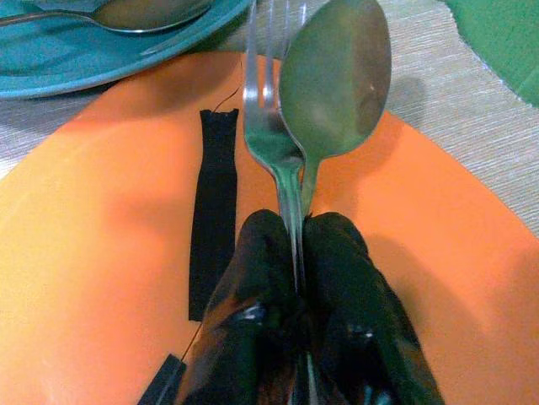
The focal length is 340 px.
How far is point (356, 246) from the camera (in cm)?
8.0
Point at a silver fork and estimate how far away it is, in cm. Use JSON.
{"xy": [268, 139], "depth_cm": 11.5}
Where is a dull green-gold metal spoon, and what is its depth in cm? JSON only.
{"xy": [335, 69], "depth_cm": 11.0}
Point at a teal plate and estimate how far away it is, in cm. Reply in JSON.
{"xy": [51, 56], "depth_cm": 16.0}
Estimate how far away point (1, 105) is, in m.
0.15
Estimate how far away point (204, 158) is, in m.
0.14
